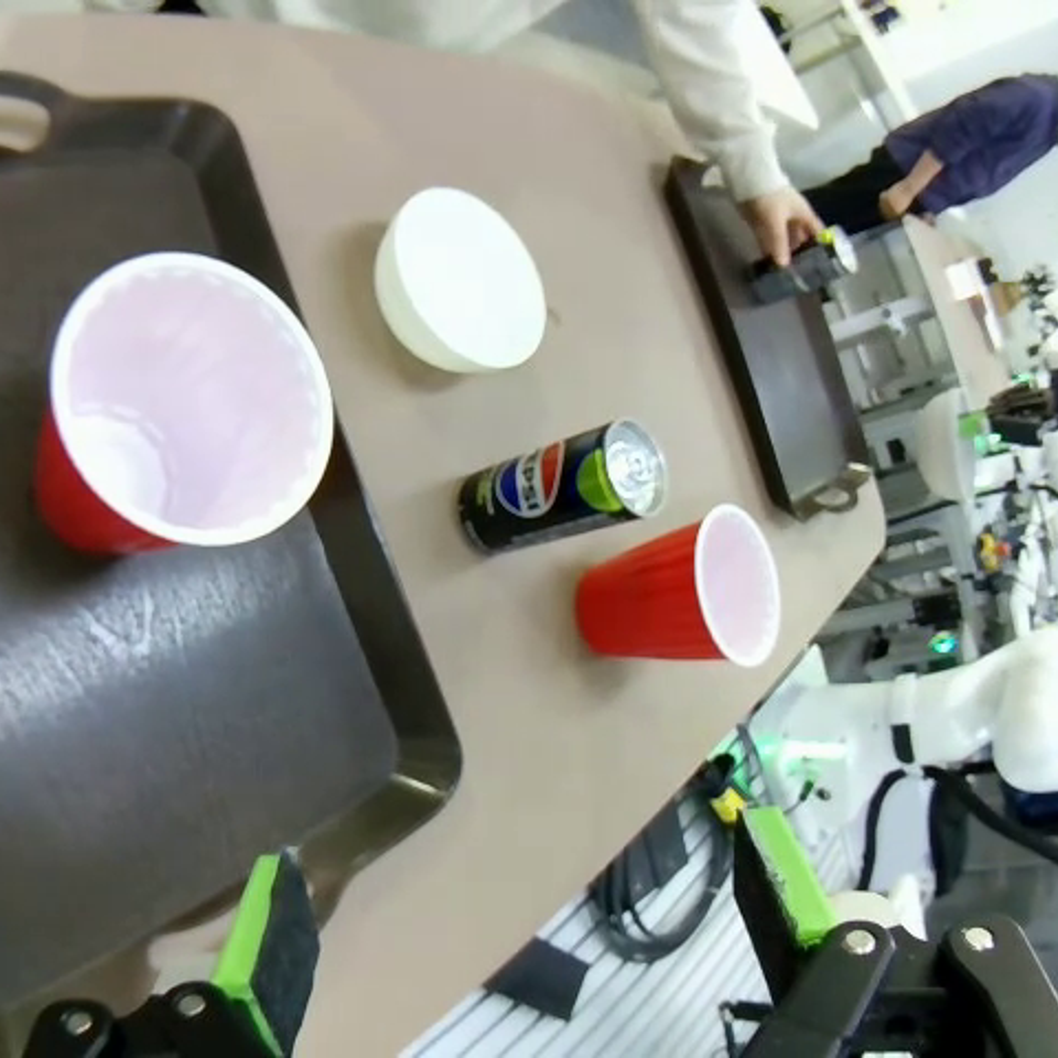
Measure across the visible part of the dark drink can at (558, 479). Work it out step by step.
Real size ≈ 4.8 cm
Edge pixels: (550, 446), (572, 534)
Size in pixels = √((572 − 550)² + (534 − 446)²) = 91 px
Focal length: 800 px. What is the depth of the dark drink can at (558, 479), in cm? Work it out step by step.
Depth = focal length × real size ÷ size in pixels = 800 × 4.8 ÷ 91 = 42.2 cm
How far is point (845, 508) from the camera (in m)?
0.770
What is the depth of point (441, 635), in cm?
45.3
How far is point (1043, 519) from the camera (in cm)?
216.1
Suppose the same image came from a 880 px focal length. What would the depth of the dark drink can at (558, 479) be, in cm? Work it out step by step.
Depth = focal length × real size ÷ size in pixels = 880 × 4.8 ÷ 91 = 46.4 cm
